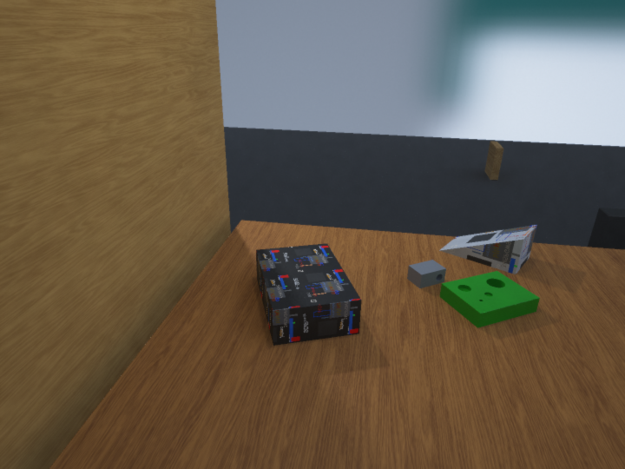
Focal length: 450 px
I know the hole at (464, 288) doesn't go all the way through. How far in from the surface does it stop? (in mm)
~7 millimetres
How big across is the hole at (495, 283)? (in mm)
~35 millimetres
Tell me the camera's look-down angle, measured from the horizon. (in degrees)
~25°
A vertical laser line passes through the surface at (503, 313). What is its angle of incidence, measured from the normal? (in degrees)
~90°
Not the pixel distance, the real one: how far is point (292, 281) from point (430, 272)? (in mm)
~297 millimetres
